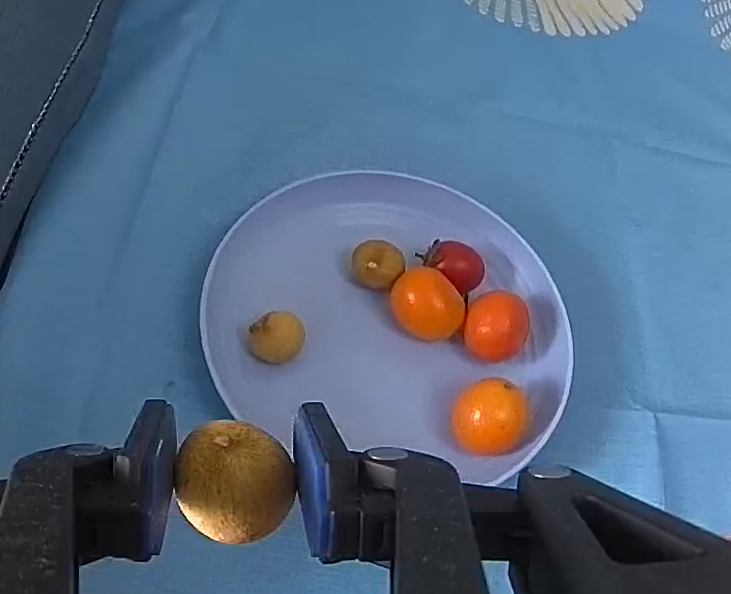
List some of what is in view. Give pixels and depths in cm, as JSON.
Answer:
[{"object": "pale plate", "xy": [310, 222], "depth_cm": 41.8}, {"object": "blue cloth", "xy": [610, 132], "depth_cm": 52.7}, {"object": "small brownish-yellow fruit", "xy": [235, 482], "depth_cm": 12.7}]

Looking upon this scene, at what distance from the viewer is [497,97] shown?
20.68 inches

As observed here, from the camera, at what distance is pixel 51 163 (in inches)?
16.36

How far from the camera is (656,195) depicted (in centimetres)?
50.3

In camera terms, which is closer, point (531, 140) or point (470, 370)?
point (470, 370)

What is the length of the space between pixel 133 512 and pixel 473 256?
13.14 inches

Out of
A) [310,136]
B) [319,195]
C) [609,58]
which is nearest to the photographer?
[319,195]

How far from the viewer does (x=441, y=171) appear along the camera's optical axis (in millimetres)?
476

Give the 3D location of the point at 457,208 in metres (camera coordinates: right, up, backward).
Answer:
(0.055, 0.051, -0.435)

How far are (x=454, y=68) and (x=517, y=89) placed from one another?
50 millimetres

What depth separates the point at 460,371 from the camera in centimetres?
39.4

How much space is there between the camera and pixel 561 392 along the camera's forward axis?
0.38 m

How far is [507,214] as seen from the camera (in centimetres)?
46.9

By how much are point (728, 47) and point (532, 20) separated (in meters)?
0.21

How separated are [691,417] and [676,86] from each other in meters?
0.30

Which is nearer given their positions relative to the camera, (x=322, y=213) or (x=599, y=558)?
(x=599, y=558)

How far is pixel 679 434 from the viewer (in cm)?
40.3

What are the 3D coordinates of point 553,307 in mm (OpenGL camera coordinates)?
(106, -7, -409)
